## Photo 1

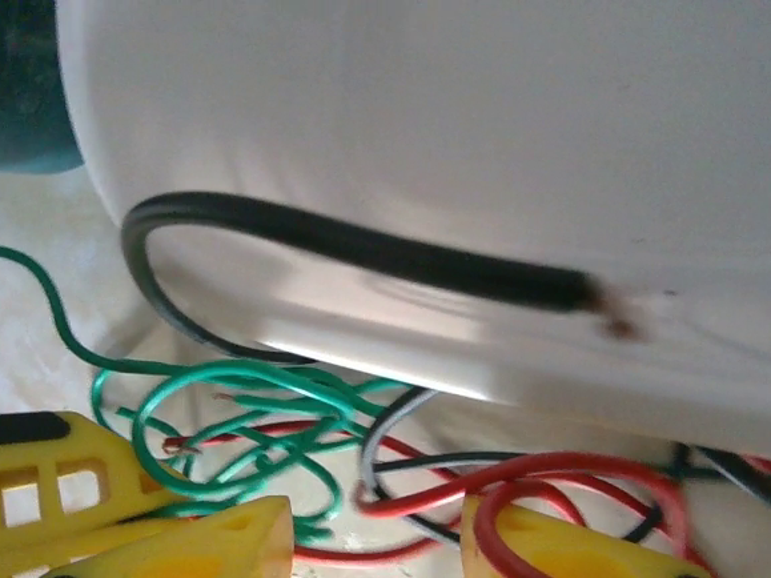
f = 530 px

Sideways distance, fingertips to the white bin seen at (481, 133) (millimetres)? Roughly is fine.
24 mm to the right

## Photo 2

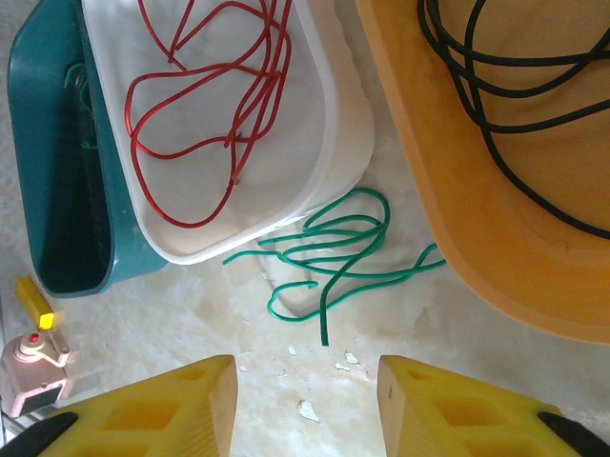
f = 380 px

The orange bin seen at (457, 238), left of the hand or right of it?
right

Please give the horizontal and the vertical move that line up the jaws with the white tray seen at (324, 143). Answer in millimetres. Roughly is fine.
8 mm to the right, then 38 mm up

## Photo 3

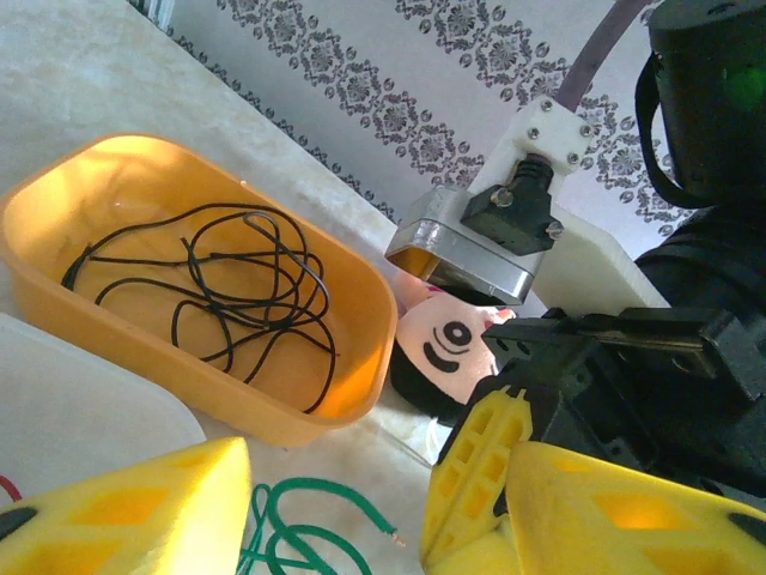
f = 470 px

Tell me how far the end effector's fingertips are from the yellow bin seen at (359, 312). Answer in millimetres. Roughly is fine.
297 mm

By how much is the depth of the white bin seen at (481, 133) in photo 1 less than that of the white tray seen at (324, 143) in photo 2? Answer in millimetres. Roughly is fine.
36 mm

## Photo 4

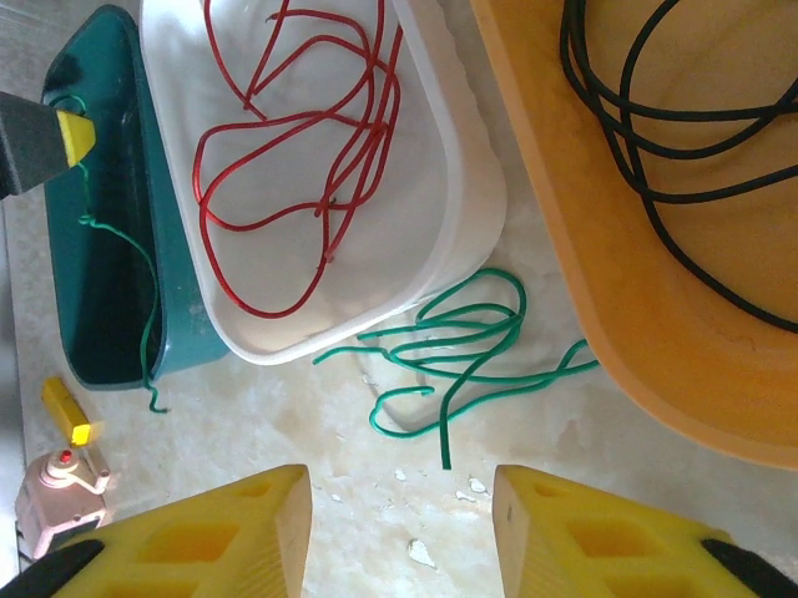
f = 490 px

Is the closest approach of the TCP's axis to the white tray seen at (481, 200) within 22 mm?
no

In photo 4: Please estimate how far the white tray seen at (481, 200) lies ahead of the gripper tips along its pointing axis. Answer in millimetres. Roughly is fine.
108 mm

